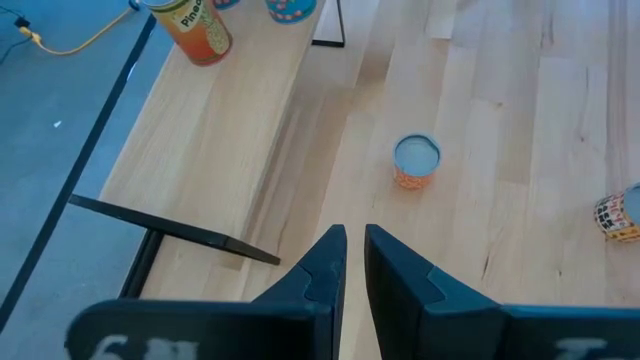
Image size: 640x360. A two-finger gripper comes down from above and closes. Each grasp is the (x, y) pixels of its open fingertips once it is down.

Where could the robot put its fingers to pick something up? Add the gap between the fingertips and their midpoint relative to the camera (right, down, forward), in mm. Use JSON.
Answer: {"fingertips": [[385, 157], [444, 172]], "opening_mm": 86, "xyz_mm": [133, -27, 473]}

